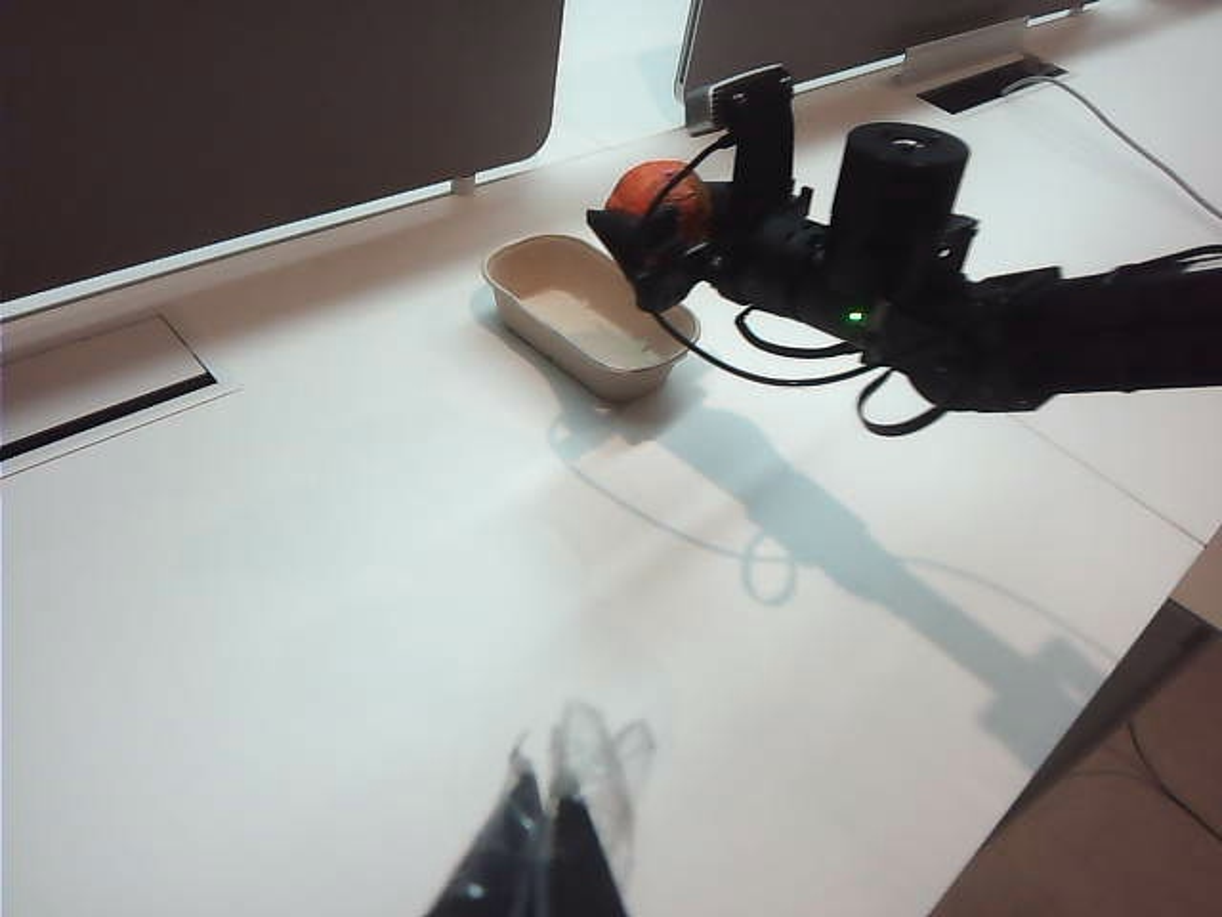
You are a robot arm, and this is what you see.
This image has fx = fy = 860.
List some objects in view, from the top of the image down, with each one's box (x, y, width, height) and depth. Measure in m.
- black computer monitor: [0, 0, 563, 302], 0.602 m
- beige oval bowl: [483, 235, 216, 166], 0.768 m

